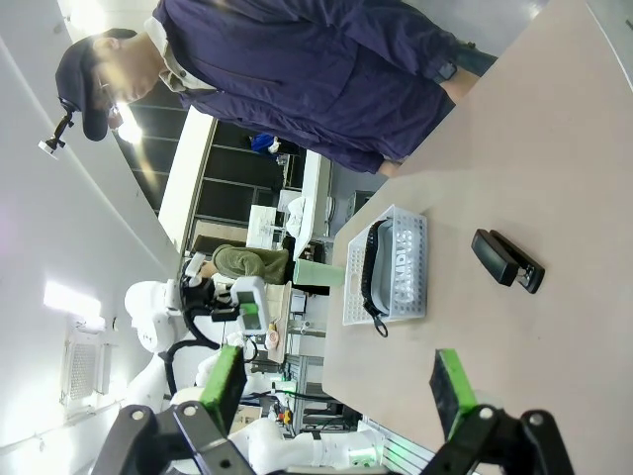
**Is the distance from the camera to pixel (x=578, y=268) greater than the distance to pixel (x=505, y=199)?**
No.

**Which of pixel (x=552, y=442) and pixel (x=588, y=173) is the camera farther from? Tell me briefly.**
Pixel (x=588, y=173) is the farther one.

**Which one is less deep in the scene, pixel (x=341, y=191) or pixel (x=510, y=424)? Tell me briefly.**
Pixel (x=510, y=424) sits closer.

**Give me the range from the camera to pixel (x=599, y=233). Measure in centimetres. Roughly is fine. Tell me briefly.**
Depth: 28 cm.

